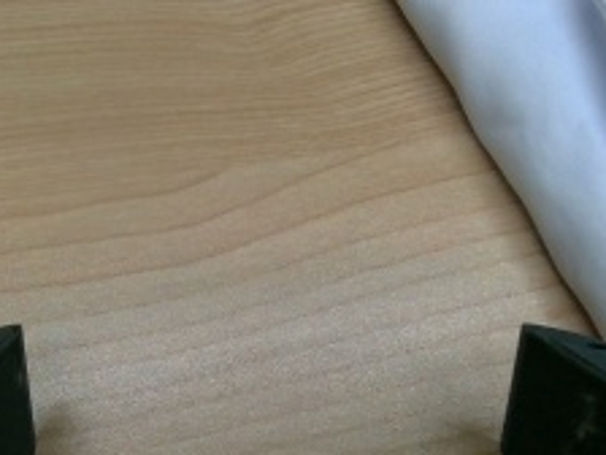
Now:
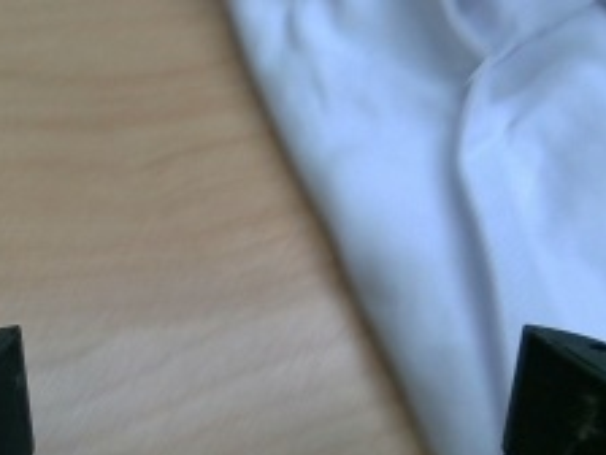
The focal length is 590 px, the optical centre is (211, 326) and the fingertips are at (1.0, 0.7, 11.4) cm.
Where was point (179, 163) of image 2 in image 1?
[288, 20]
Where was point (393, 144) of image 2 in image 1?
out of view
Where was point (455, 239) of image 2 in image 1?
[590, 56]
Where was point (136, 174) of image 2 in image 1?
[243, 31]
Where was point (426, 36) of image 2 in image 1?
out of view
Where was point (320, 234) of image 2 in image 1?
[435, 80]
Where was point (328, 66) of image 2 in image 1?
out of view
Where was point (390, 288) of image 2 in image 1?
[518, 110]
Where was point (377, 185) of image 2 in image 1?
[498, 12]
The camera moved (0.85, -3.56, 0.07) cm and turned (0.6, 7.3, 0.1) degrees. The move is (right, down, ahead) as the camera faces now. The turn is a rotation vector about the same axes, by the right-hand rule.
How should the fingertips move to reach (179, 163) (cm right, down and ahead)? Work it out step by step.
In image 1: (288, 20)
Lens distortion: small
Corrected for the turn = (288, 20) rotated by (-0.6, -7.3, -0.1) degrees = (212, 30)
Parallax in y = 30 - 163 = -133 px
Pixels from centre = 30 - 326 = -296 px
Depth = (focal length * move down - pixels from centre * move ahead) / parallax = (590 * (-3.56) - (-296) * 0.07) / (-133) = (-2100.4 - (-20.72)) / (-133) = -2079.68 / (-133) = 15.6 cm
Right of the camera = (x - centre x) * depth / focal length = (179 - 211) * 15.6 / 590 = -0.8 cm
Down from the camera = (y - centre y) * depth / focal length = (163 - 326) * 15.6 / 590 = -4.3 cm
From the fingertips = (right, down, depth) - fingertips = (-0.8, -4.3, 15.6) - (1.0, 0.7, 11.4) = (-1.8, -5.0, 4.2) cm
Between the fingers? no
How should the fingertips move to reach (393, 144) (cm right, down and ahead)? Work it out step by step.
In image 1: out of view, so can't triangulate
Estimated depth ~ 14.2 cm
Right of the camera = (x - centre x) * depth / focal length = (393 - 211) * 14.2 / 590 = 4.4 cm
Down from the camera = (y - centre y) * depth / focal length = (144 - 326) * 14.2 / 590 = -4.4 cm
From the fingertips = (right, down, depth) - fingertips = (4.4, -4.4, 14.2) - (1.0, 0.7, 11.4) = (3.4, -5.1, 2.8) cm
Between the fingers? no
